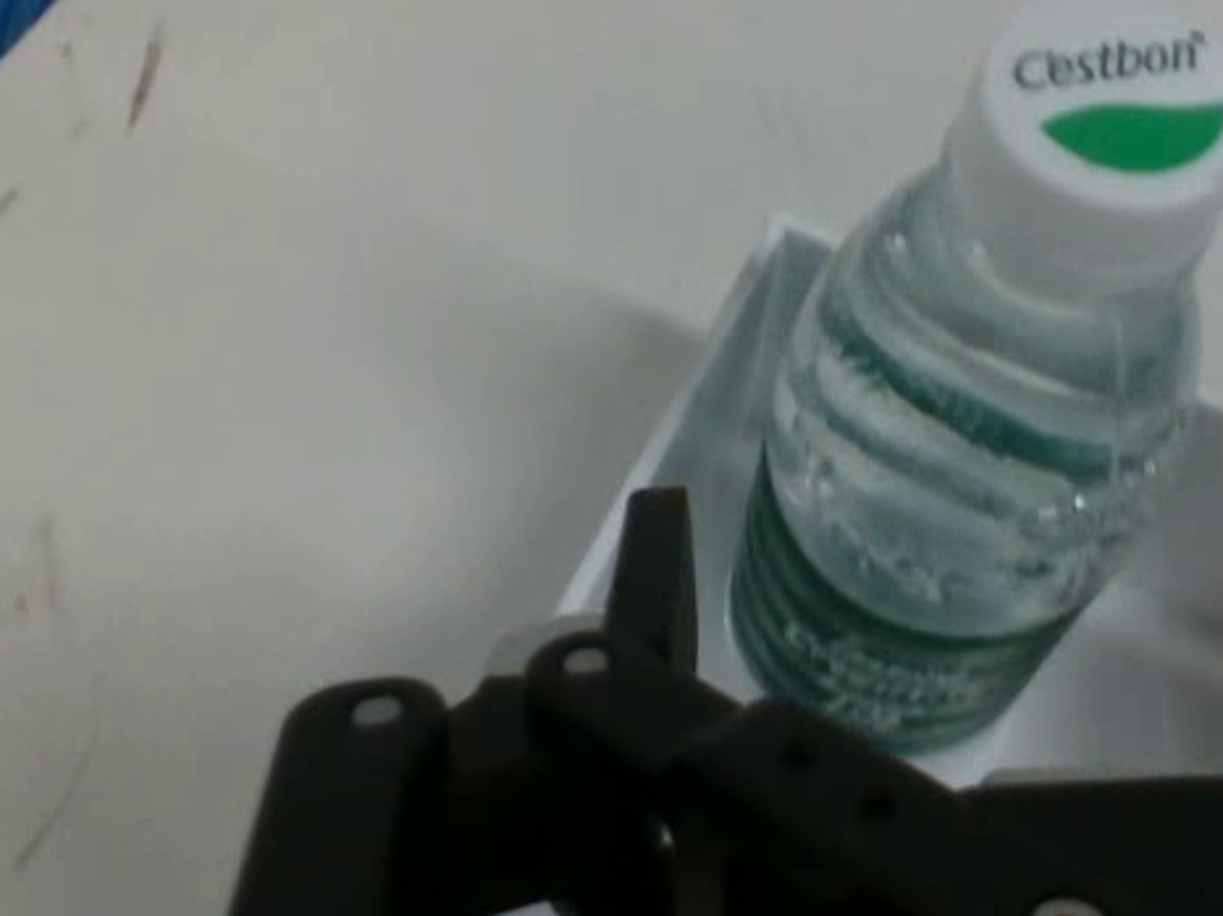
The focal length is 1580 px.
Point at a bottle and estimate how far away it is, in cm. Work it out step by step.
Location: (982, 442)
Endpoints: (796, 313), (1185, 431)
Apparent size = sqrt((1185 - 796)^2 + (431 - 313)^2) = 407 px
True size: about 5.6 cm
Distance = focal length * true size / apparent size = 1580 * 5.6 / 407 = 21.7 cm
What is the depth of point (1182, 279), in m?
0.19
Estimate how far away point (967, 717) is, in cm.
27.0
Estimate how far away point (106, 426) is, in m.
0.34
